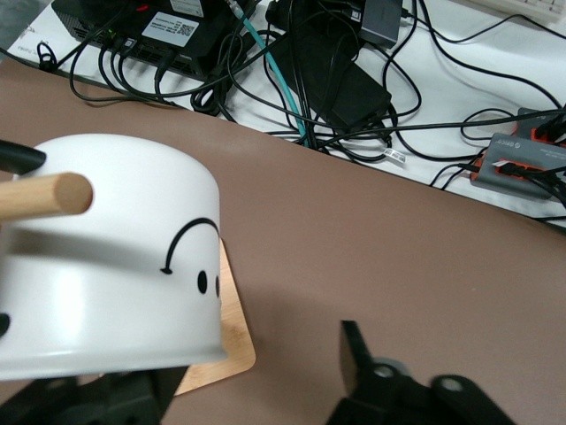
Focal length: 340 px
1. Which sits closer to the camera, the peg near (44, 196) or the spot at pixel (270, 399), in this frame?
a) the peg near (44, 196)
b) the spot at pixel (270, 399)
a
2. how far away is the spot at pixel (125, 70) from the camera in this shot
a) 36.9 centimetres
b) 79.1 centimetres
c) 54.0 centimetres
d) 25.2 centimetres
c
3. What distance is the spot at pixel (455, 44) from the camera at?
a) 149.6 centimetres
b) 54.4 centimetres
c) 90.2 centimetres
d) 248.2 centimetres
b
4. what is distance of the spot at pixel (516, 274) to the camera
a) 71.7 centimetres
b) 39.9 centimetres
b
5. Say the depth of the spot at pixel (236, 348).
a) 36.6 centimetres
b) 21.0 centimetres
a
